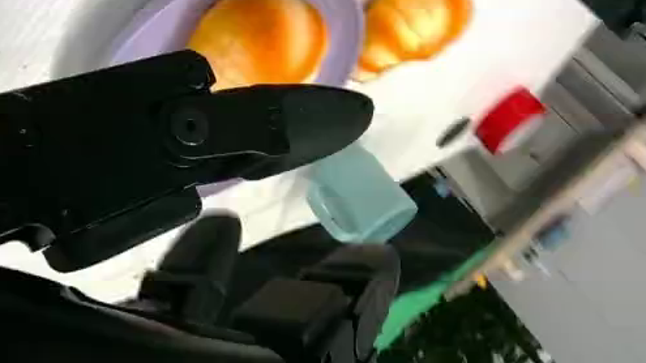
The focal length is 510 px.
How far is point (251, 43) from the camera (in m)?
0.28
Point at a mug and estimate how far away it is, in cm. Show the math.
Position in the image: (362, 206)
Endpoints: (323, 226), (385, 172)
Apparent size = √((385 - 323)² + (226 - 172)²) = 82 px
True size ≈ 8.7 cm
Depth = focal length × true size / apparent size = 510 × 8.7 / 82 = 54.1 cm
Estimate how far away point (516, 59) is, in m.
0.62
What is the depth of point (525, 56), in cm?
64.0
